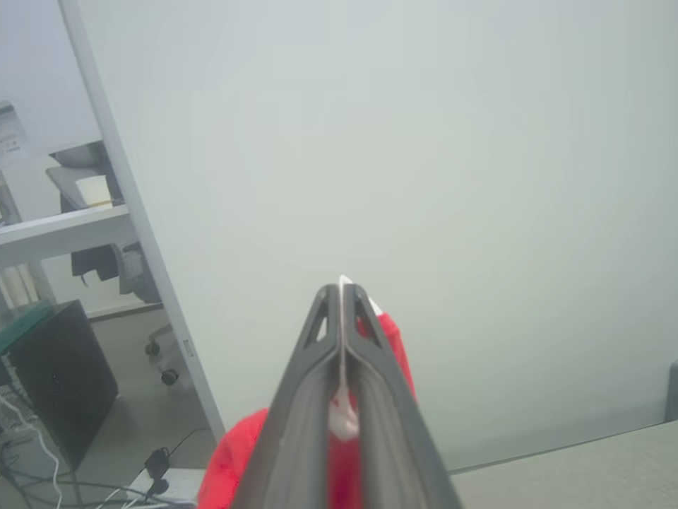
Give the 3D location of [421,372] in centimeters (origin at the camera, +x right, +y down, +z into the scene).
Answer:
(14.9, 21.5, 64.3)

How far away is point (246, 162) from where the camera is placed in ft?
1.64

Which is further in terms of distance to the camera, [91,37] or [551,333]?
[551,333]

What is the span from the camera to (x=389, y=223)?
1.786 feet

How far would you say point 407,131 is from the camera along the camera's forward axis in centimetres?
49.9

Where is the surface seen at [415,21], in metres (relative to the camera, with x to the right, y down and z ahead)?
(0.102, -0.311, 0.452)

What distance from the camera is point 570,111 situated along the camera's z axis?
20.22 inches

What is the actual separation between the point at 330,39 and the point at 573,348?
0.67 m

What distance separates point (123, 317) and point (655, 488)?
280.2 centimetres

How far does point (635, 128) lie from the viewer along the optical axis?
533 millimetres

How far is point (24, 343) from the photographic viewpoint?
3.209 feet

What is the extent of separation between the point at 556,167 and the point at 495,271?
192 millimetres

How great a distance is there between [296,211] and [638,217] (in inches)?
23.02

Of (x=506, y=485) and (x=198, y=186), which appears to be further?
(x=198, y=186)

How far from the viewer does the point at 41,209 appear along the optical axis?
54.1cm

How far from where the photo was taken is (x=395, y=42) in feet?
1.50

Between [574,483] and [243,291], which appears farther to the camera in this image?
[243,291]
